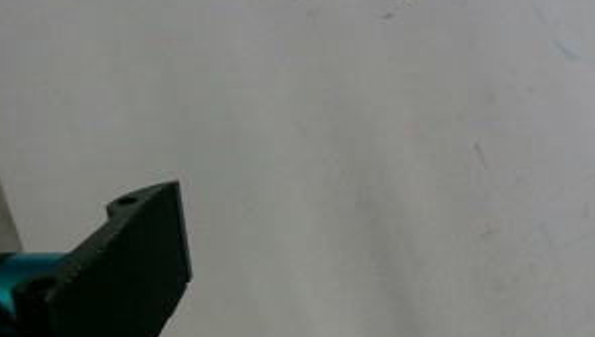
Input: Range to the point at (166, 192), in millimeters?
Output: 95 millimeters.
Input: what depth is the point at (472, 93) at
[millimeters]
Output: 223 millimeters.
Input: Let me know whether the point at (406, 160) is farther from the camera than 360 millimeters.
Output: No.
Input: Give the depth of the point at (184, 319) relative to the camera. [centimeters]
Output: 22.9 centimeters.
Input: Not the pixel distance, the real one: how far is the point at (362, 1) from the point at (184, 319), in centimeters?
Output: 19.1 centimeters.
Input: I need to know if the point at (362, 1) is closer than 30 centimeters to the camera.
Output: Yes.
